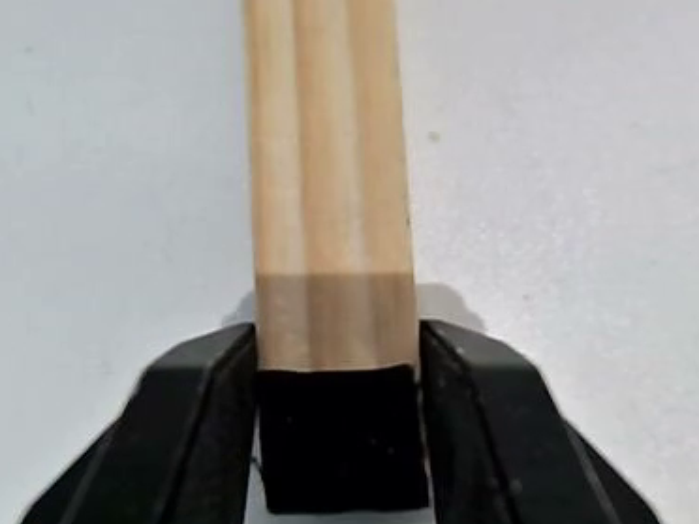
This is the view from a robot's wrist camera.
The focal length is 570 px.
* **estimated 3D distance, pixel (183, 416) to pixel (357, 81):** 6.7 centimetres
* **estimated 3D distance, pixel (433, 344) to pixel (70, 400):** 7.3 centimetres
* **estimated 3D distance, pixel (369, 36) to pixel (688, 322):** 7.8 centimetres
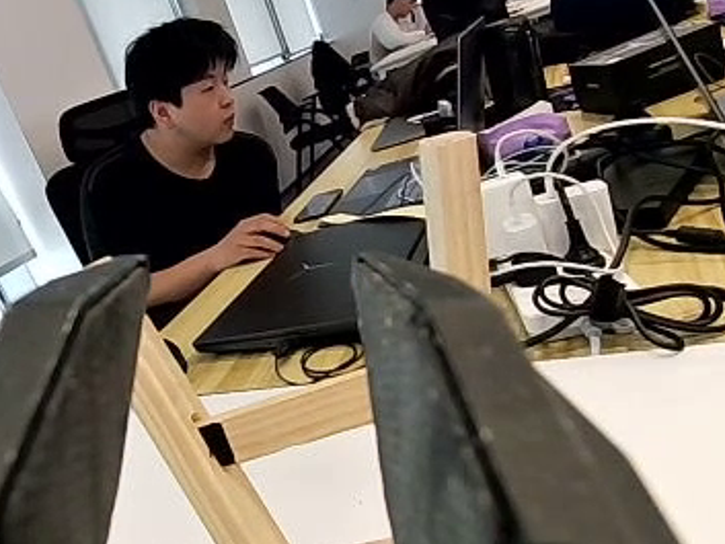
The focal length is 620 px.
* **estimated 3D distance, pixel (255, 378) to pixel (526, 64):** 80.5 centimetres
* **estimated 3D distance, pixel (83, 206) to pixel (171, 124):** 24.0 centimetres
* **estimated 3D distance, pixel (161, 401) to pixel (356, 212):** 81.8 centimetres
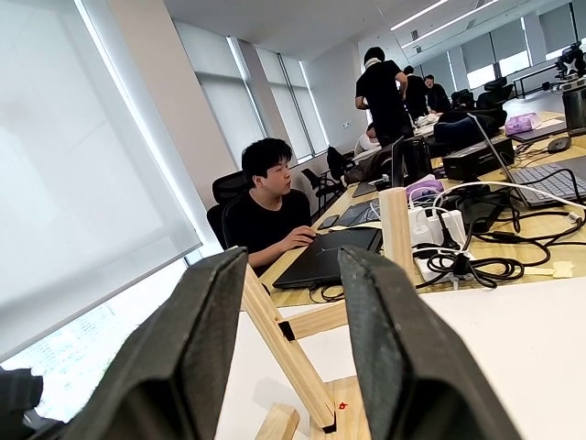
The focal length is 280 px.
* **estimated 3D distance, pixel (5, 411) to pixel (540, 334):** 48.7 centimetres
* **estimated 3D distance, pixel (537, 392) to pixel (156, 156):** 194.3 centimetres
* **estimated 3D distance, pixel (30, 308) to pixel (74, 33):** 151.0 centimetres
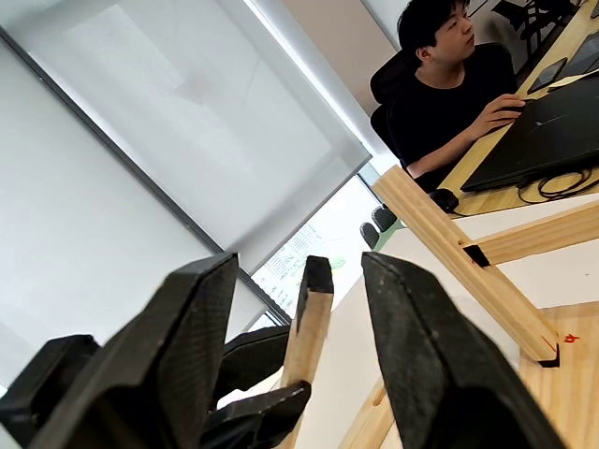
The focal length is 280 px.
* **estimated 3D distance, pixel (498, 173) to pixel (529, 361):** 43.4 centimetres
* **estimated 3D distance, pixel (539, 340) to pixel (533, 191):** 34.8 centimetres
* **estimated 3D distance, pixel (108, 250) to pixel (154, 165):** 46.0 centimetres
